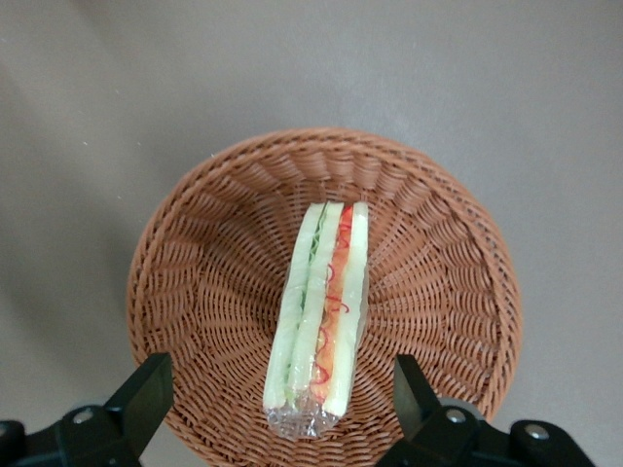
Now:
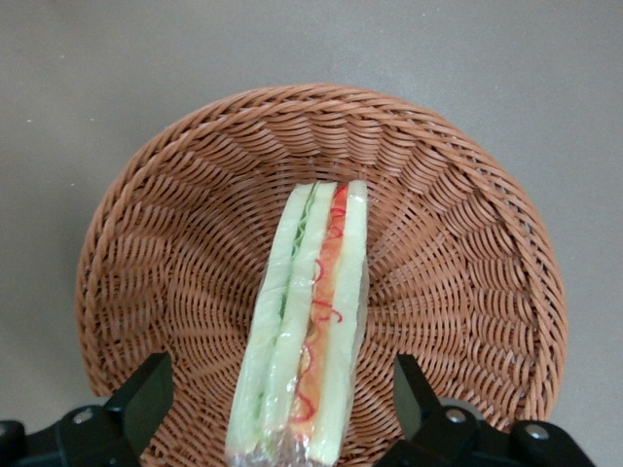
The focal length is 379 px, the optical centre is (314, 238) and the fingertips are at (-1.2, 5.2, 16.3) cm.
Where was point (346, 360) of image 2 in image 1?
[352, 340]
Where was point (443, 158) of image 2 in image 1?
[428, 187]
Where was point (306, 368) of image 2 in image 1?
[322, 346]
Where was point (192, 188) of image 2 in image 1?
[224, 204]
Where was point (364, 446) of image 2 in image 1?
[359, 422]
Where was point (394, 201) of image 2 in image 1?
[389, 219]
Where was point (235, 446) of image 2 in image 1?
[271, 401]
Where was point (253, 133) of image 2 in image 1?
[279, 163]
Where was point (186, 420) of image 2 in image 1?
[211, 398]
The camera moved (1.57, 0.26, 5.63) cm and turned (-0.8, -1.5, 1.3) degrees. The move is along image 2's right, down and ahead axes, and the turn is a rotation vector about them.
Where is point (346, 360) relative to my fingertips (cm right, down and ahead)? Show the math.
In image 1: (352, 340)
Lens distortion: small
With the camera's turn undone = (352, 340) rotated by (0.8, 1.5, -1.3) degrees = (364, 334)
Shift in y = 334 - 360 = -26 px
Pixels from centre = 334 - 238 = 96 px
Depth = (focal length * move down - pixels from centre * move ahead) / shift = (379 * 0.26 - 96 * 5.63) / (-26) = (98.54 - 540.48) / (-26) = -441.94 / (-26) = 17.0 cm
Right of the camera = (x - centre x) * depth / focal length = (346 - 314) * 17.0 / 379 = 1.4 cm
Down from the camera = (y - centre y) * depth / focal length = (360 - 238) * 17.0 / 379 = 5.5 cm
From the fingertips = (right, down, depth) - fingertips = (1.4, 5.5, 17.0) - (-1.2, 5.2, 16.3) = (2.6, 0.3, 0.7) cm
Between the fingers? maybe
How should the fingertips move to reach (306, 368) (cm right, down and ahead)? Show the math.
In image 1: (322, 346)
Lens distortion: small
With the camera's turn undone = (322, 346) rotated by (0.8, 1.5, -1.3) degrees = (334, 340)
Shift in x = 334 - 306 = 28 px
Pixels from centre = 334 - 314 = 20 px
Depth = (focal length * move right - pixels from centre * move ahead) / shift = (379 * 1.57 - 20 * 5.63) / 28 = (595.03 - 112.6) / 28 = 482.43 / 28 = 17.2 cm
Right of the camera = (x - centre x) * depth / focal length = (306 - 314) * 17.2 / 379 = -0.4 cm
Down from the camera = (y - centre y) * depth / focal length = (368 - 238) * 17.2 / 379 = 5.9 cm
From the fingertips = (right, down, depth) - fingertips = (-0.4, 5.9, 17.2) - (-1.2, 5.2, 16.3) = (0.8, 0.7, 0.9) cm
Between the fingers? maybe
